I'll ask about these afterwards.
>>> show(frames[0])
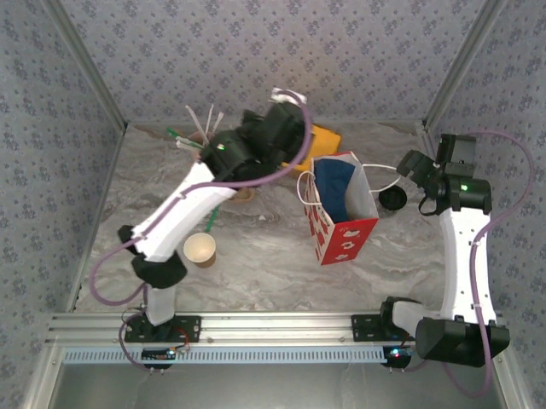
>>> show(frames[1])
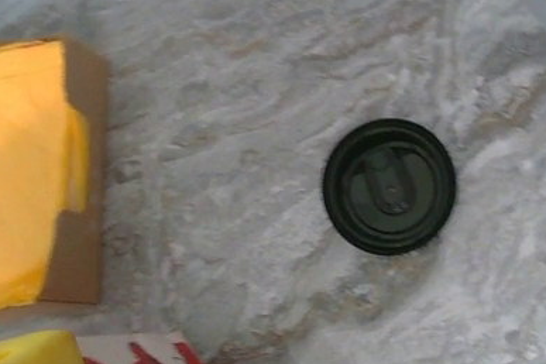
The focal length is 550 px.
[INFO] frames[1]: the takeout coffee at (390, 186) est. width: 8.8 centimeters
